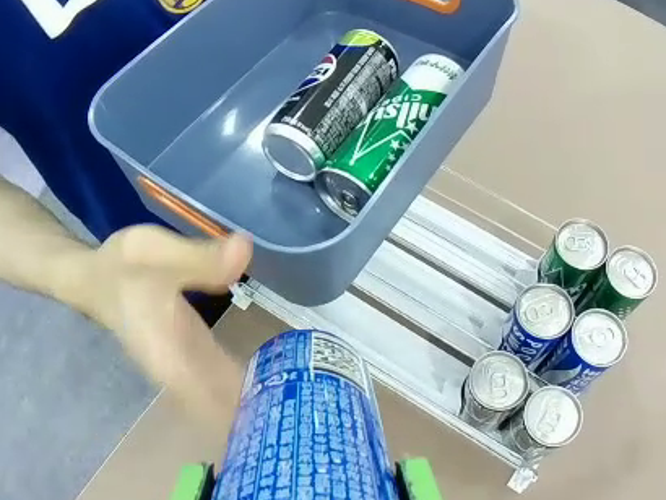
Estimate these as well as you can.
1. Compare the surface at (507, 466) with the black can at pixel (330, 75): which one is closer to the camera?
The black can at pixel (330, 75)
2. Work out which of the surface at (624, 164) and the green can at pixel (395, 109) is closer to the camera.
The green can at pixel (395, 109)
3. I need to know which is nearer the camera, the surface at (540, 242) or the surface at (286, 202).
The surface at (286, 202)
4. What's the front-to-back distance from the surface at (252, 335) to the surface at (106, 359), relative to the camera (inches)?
37.8 inches
